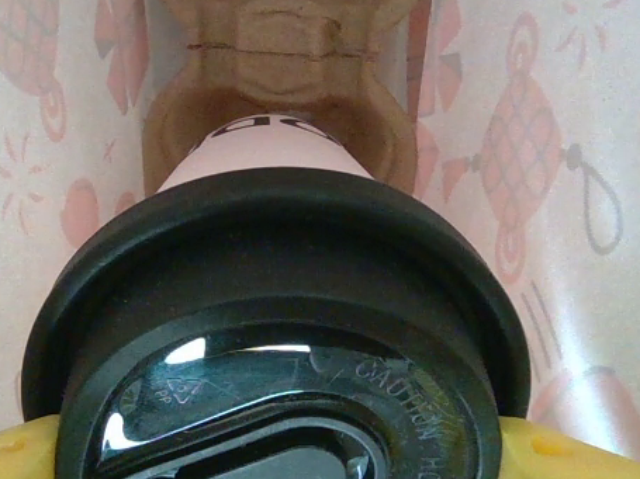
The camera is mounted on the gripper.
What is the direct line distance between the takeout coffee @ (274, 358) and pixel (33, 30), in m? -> approximately 0.096 metres
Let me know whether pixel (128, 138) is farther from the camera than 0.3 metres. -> no
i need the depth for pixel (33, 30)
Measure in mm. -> approximately 117 millimetres
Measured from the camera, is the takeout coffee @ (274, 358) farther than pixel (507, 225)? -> no
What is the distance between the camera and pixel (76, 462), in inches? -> approximately 3.0 inches
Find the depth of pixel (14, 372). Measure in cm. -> approximately 11.5 centimetres
